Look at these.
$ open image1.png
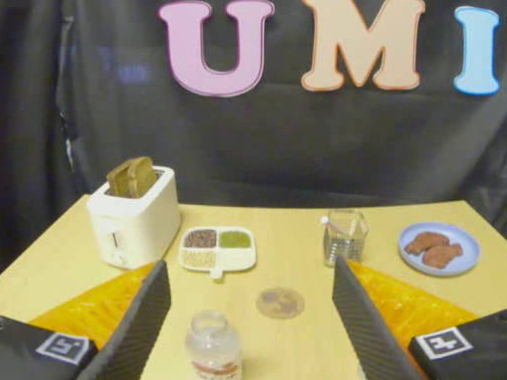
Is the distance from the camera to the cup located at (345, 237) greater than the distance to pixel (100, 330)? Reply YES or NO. YES
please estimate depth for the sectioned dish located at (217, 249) 64.8 cm
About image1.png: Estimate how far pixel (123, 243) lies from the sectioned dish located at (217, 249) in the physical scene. 18.6 cm
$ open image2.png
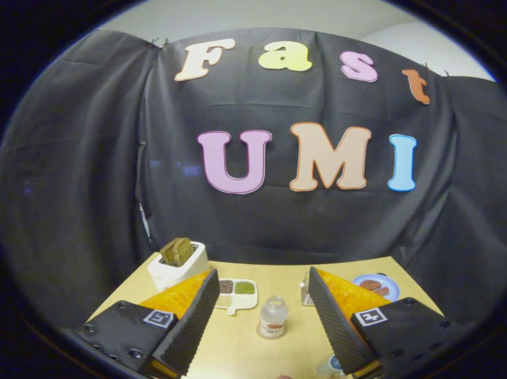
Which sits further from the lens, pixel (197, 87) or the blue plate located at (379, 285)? pixel (197, 87)
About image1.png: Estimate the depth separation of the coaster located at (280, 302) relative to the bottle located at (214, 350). 23.2 cm
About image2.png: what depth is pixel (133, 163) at 69.8 cm
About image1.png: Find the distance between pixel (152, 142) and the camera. 87.4 cm
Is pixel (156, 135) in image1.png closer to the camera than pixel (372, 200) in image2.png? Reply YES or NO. NO
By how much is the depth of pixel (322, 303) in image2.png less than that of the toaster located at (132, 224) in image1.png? 44.7 cm
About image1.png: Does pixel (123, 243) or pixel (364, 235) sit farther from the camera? pixel (364, 235)
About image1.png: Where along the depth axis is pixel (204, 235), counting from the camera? 68.7 cm
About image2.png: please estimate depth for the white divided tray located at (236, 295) 45.0 cm
